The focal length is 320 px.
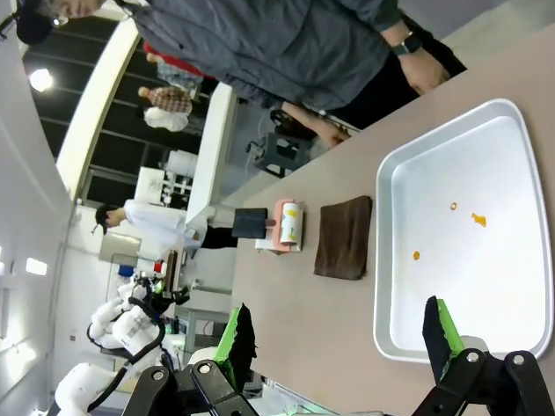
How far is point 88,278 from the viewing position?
468.4cm

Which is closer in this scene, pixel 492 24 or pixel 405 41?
pixel 405 41

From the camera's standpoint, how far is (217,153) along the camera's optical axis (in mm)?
1893

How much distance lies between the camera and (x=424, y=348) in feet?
1.35

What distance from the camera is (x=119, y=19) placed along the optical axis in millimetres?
5406

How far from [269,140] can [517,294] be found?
85.46 inches

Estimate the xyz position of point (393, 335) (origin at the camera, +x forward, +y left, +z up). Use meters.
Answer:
(0.472, -0.190, -0.206)

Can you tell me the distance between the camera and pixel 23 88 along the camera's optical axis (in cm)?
200.5

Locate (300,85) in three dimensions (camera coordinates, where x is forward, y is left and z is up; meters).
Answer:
(0.704, -0.053, 0.282)

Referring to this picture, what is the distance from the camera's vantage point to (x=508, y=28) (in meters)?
1.05

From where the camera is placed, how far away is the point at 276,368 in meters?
0.76

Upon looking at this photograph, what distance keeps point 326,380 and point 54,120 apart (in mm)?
6024

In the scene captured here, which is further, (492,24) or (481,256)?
(492,24)

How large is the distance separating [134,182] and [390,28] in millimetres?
5816

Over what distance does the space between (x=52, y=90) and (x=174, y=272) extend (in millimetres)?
4941

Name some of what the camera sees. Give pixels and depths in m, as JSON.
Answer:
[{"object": "tray", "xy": [384, 288], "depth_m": 0.502}]

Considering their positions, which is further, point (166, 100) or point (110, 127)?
point (110, 127)

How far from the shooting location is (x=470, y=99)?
0.43m
